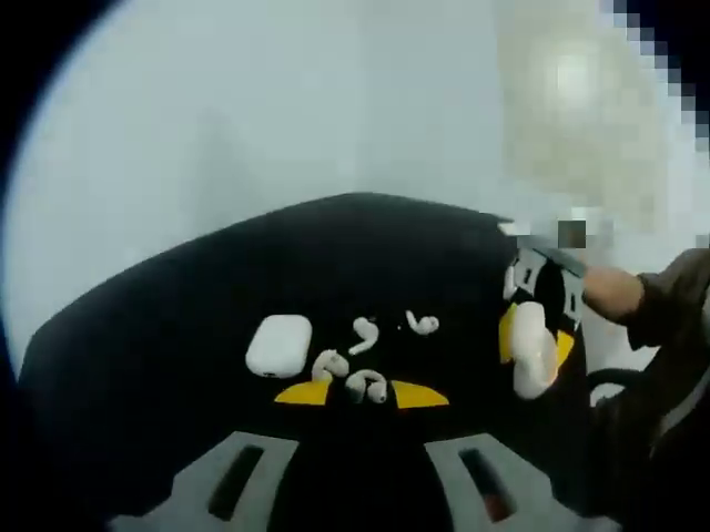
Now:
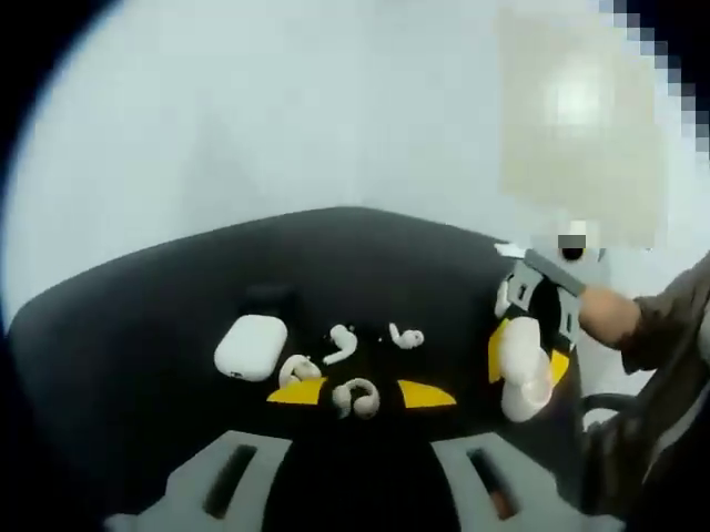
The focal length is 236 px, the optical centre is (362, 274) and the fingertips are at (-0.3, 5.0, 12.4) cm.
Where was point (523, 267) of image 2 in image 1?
[527, 251]
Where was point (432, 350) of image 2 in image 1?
[447, 334]
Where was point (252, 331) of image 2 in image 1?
[279, 330]
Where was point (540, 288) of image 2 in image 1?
[545, 271]
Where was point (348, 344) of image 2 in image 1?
[370, 334]
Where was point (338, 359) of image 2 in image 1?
[362, 350]
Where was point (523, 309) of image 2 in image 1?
[529, 293]
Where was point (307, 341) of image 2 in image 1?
[330, 336]
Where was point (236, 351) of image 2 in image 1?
[266, 351]
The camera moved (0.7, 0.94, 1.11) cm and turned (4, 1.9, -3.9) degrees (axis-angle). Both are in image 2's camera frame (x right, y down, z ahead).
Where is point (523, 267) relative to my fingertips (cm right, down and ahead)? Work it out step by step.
Match in image 1: (527, 251)
Lens distortion: too large to triangulate
Depth ≈ 19.2 cm
Right of the camera ≈ 15.8 cm
Down from the camera ≈ -0.6 cm
Offset = (right, down, depth) − fingertips = (15.8, -0.6, 19.2) − (-0.3, 5.0, 12.4) = (16.1, -5.6, 6.8) cm
Between the fingers? no
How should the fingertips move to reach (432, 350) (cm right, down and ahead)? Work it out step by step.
Match in image 1: (447, 334)
Lens distortion: small
Without the rotation = (447, 334) rotated by (-4, -1.9, 3.9) degrees = (435, 357)
Parallax in y = 357 − 350 = 7 px, too small to triangulate
Depth ≈ 17.5 cm
Right of the camera ≈ 5.6 cm
Down from the camera ≈ 6.1 cm
Offset = (right, down, depth) − fingertips = (5.6, 6.1, 17.5) − (-0.3, 5.0, 12.4) = (5.9, 1.1, 5.1) cm
Between the fingers? no
